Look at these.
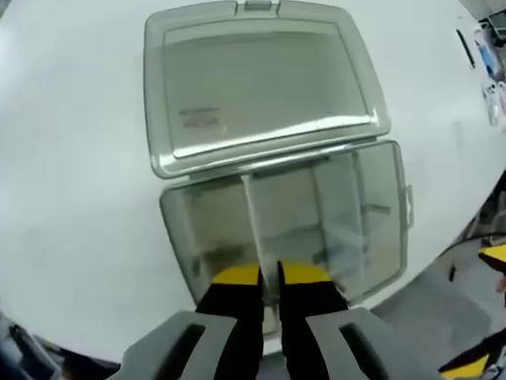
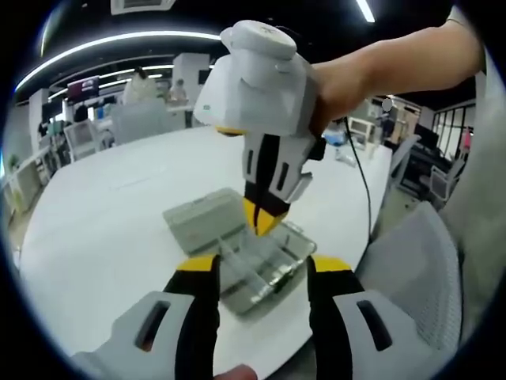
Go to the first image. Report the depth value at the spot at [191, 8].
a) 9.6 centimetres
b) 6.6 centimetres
a)

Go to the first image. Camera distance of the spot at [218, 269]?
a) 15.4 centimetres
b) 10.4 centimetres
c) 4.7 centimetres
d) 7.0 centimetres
a)

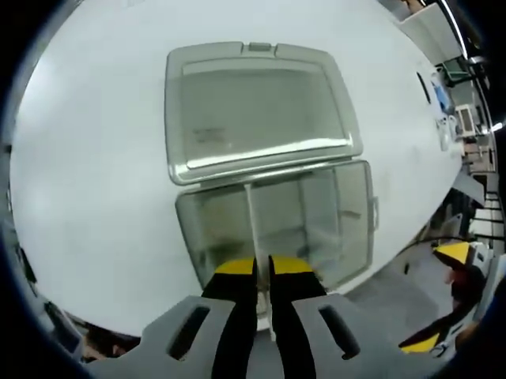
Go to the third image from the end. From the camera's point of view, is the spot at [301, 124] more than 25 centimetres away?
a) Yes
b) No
b)

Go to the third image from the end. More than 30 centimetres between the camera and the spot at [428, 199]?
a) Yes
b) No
b)

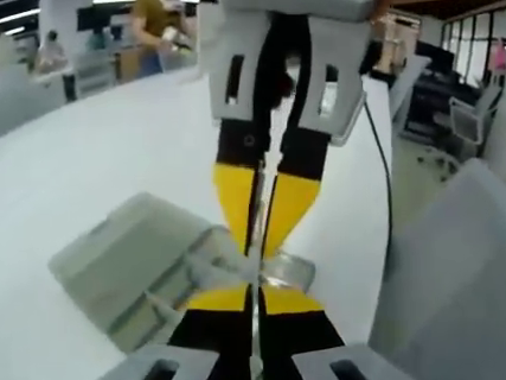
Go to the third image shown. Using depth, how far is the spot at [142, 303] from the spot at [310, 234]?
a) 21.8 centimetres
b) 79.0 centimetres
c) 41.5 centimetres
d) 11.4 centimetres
a)

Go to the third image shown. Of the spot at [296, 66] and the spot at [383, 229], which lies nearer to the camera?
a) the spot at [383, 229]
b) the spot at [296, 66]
b)

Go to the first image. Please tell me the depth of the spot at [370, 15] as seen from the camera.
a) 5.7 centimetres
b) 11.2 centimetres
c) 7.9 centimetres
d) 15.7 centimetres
d)

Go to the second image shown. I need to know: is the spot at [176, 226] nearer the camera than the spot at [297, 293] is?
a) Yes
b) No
b)

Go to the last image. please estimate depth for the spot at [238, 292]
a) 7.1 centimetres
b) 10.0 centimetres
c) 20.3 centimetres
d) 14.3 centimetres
b)

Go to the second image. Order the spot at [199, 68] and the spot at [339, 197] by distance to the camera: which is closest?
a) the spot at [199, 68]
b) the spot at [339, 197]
b)

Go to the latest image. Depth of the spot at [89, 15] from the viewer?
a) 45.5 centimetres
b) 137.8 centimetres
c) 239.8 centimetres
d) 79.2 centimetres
c)

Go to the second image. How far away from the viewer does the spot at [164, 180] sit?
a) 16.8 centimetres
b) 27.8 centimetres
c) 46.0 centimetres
c)

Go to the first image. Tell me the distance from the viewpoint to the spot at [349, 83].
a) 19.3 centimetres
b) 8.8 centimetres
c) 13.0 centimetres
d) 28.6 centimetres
c)

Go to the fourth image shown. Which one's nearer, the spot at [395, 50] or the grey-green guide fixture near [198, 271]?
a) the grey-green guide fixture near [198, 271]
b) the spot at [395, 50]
a)

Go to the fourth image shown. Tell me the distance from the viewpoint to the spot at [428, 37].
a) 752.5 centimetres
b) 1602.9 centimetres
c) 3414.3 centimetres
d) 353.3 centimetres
d)

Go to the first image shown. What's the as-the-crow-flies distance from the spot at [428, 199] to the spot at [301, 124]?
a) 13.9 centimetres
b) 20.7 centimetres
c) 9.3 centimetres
b)

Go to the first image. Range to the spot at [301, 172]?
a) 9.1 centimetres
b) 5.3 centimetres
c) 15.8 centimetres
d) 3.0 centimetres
c)

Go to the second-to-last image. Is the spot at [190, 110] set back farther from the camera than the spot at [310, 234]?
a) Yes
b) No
b)

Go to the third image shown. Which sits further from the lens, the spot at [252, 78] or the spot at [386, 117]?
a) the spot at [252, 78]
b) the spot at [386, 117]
b)

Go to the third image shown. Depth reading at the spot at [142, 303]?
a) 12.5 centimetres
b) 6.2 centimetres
a)

